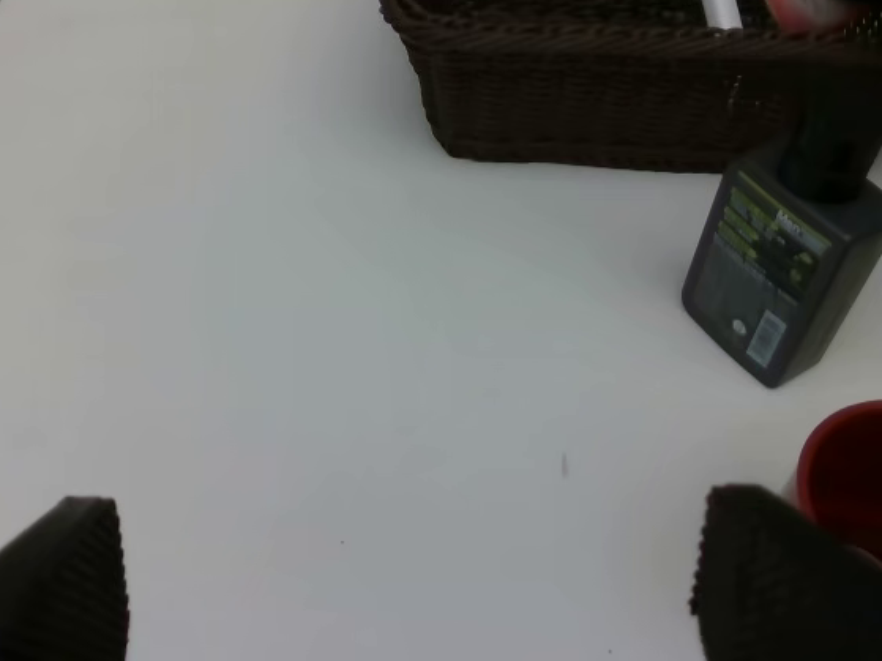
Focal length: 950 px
Would you say the red round cup is less than 0.56 metres from the gripper's fingertips?
Answer: Yes
Relative to the gripper, how far over to the left or right is the bottle at 789,250? I need it in m. Leave out the unit. Count right as positive.
Answer: 0.166
Sideways move to line up with the deep dark brown wicker basket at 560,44, please. I need it in m. Leave out the unit. Positive means right.
Answer: 0.083
What's the camera's distance to the bottle at 789,250? I need it in m. Leave out the unit.
Answer: 0.400
